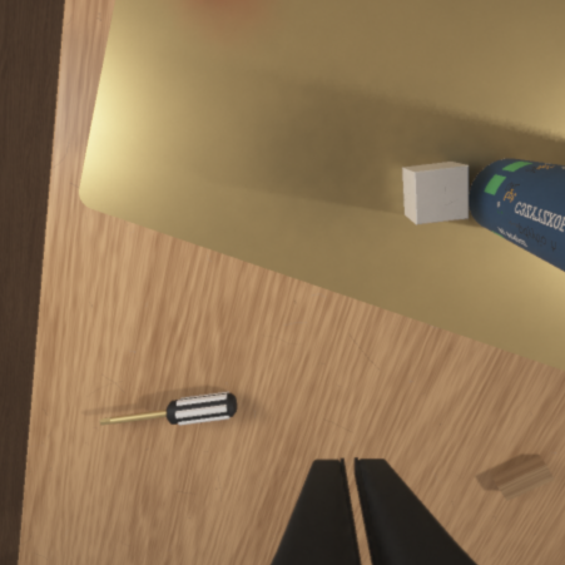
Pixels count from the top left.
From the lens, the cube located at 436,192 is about 25.3 centimetres away.
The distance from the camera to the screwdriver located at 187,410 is 34.6 centimetres.
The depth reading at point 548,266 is 30.1 centimetres.
